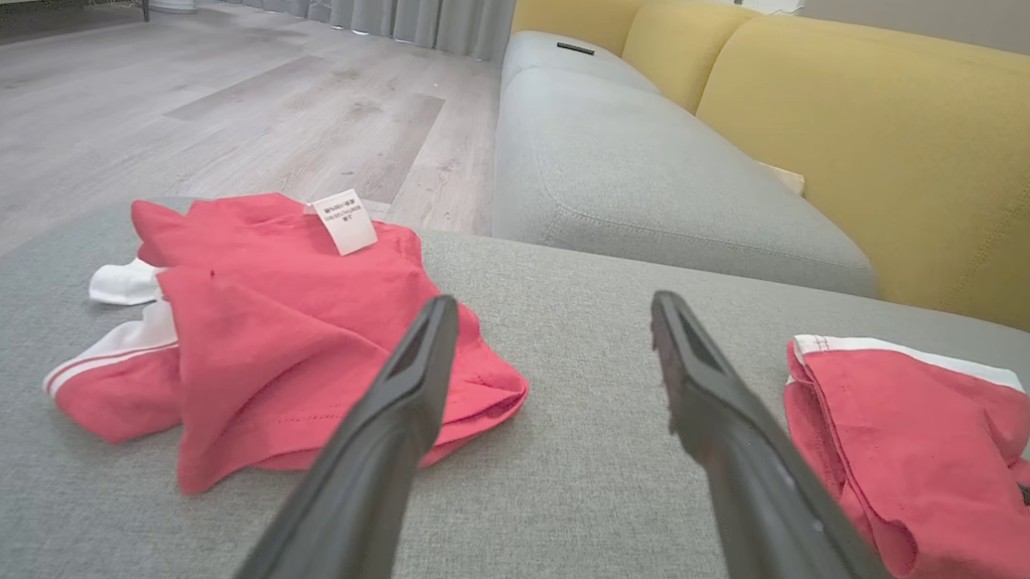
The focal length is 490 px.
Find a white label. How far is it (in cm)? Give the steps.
Position in the image: (342, 212)
Opposite edges: (332, 197), (360, 248)
Size in the image = sqrt((360 - 332)**2 + (248 - 197)**2) = 58 px
Actual size ~ 3.3 cm
Depth = focal length * actual size / size in the image = 490 * 3.3 / 58 = 27.9 cm
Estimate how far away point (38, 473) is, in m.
0.181
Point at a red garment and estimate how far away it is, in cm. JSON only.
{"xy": [293, 313], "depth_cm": 21.1}
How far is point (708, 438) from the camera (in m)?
0.077
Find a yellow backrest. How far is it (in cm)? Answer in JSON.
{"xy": [996, 165], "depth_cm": 65.1}
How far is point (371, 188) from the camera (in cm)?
130.9
